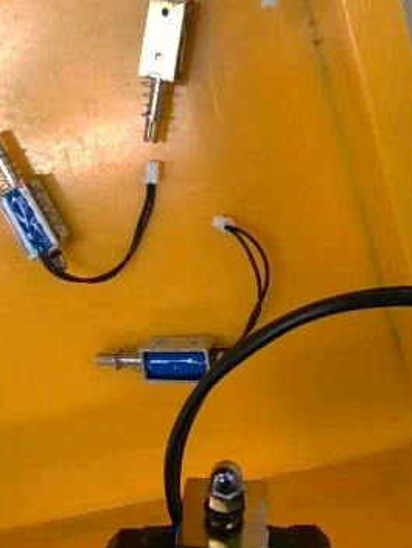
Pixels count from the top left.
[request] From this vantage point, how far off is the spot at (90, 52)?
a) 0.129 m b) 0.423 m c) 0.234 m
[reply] c) 0.234 m
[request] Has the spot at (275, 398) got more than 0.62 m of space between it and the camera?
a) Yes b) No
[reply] b) No
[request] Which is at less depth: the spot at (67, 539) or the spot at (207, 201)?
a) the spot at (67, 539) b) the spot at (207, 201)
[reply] b) the spot at (207, 201)
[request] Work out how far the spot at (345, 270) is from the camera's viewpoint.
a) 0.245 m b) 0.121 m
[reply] a) 0.245 m
